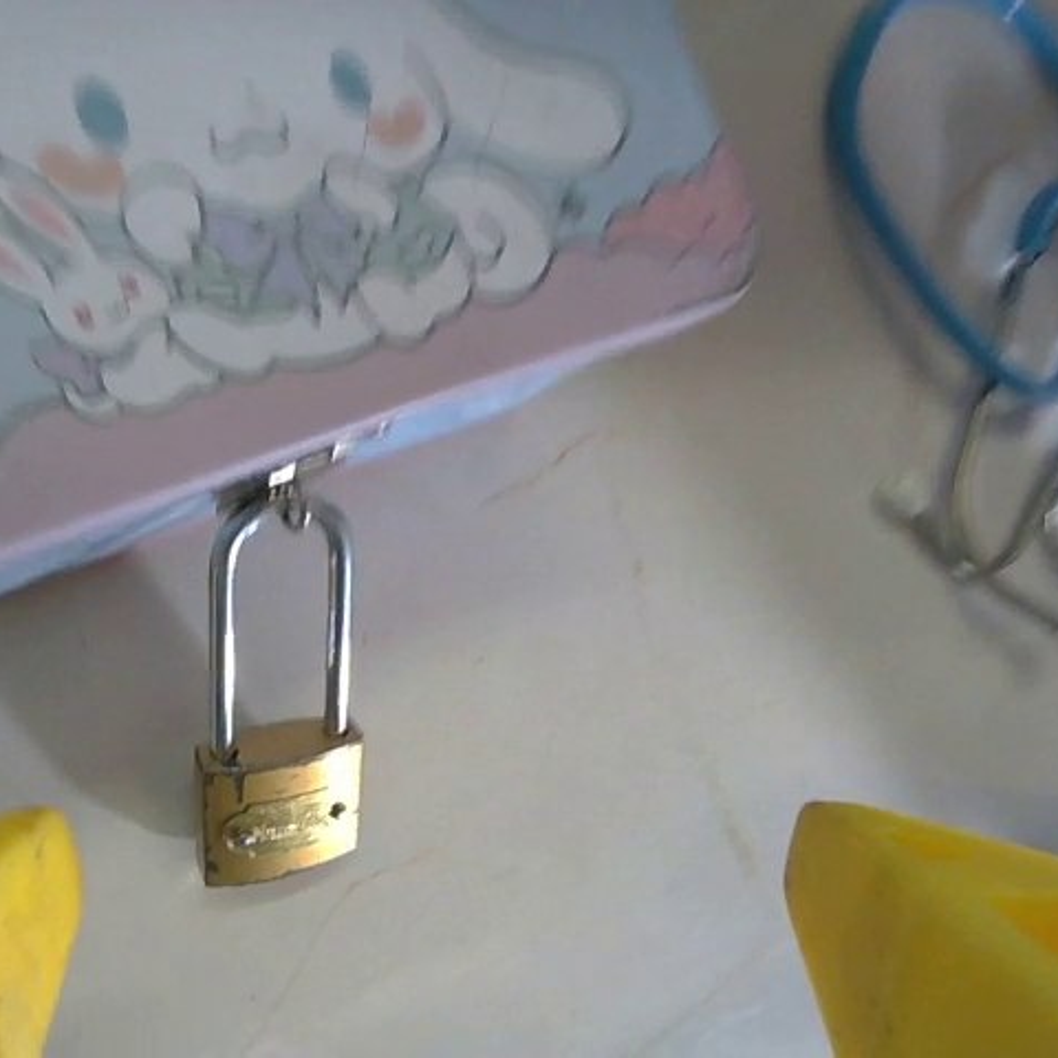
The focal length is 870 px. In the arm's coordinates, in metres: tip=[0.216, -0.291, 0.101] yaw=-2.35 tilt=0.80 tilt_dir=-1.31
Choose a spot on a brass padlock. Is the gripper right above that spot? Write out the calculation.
Brass padlock: pixel (276, 783)
Spot straight below the gripper: (260, 804)
Error right in the picture ≈ 0.003 m
Error up in the picture ≈ 0.003 m
Picture right, in the arm's axes = (cos(yaw), sin(yaw)) = (cos(-2.35), sin(-2.35)) = (-0.703, -0.711)
Picture up, in the arm's axes = (-sin(yaw), cos(yaw)) = (0.711, -0.703)
Move = error right * picture right + error up * picture up = 0.003 * (-0.703, -0.711) + 0.003 * (0.711, -0.703) = (0.000, -0.004) m
Goal = tip + move = (0.216, -0.291) + (0.000, -0.004) = (0.216, -0.295) m
Distance to move = sqrt(0.000^2 + (-0.004)^2) = 0.004 m
Lined up (within 0.02 m)? 0.004 < 0.02, so yes
